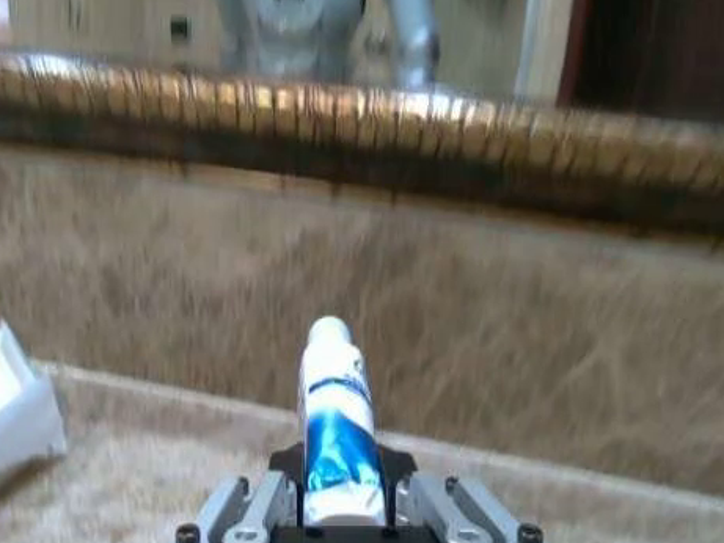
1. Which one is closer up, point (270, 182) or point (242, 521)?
point (242, 521)
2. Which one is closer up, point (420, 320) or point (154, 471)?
point (154, 471)
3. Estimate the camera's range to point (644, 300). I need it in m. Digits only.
0.342
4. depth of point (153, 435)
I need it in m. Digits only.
0.332
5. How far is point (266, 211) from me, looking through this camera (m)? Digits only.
0.350
